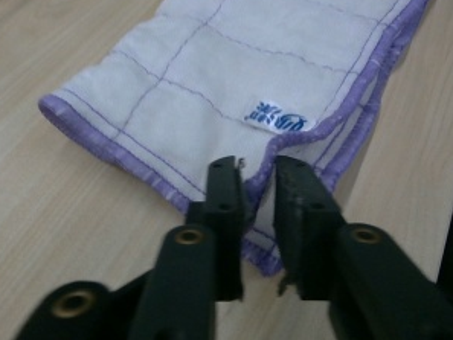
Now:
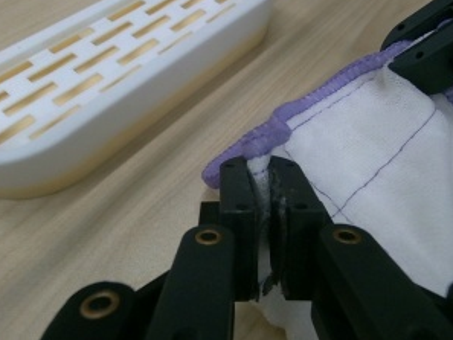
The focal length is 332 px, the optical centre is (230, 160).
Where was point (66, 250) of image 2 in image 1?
[22, 4]
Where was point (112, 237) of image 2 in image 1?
out of view
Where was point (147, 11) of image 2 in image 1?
out of view
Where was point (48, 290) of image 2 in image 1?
[16, 16]
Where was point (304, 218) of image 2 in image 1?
on the gripper
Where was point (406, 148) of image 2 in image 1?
out of view
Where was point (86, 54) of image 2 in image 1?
out of view
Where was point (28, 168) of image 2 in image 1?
out of view
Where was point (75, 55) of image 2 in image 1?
out of view
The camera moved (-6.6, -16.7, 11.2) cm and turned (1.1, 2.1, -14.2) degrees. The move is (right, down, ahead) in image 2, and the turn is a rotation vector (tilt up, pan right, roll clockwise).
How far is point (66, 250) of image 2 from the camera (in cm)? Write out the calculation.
Same point in image 1: (22, 4)
Lens distortion: small
Without the rotation = (22, 4) rotated by (-1.1, -2.1, 14.2) degrees = (52, -40)
Parallax in y = -40 − 250 = -290 px
Pixels from centre = -40 − 160 = -200 px
Depth = (focal length × move down − pixels from centre × move ahead) ÷ parallax = (332 × (-16.7) − (-200) × 11.2) ÷ (-290) = (-5544.4 − (-2240)) ÷ (-290) = -3304.4 ÷ (-290) = 11.4 cm
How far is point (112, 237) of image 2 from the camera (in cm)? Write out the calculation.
Same point in image 1: out of view, so can't triangulate
Depth ≈ 11.5 cm
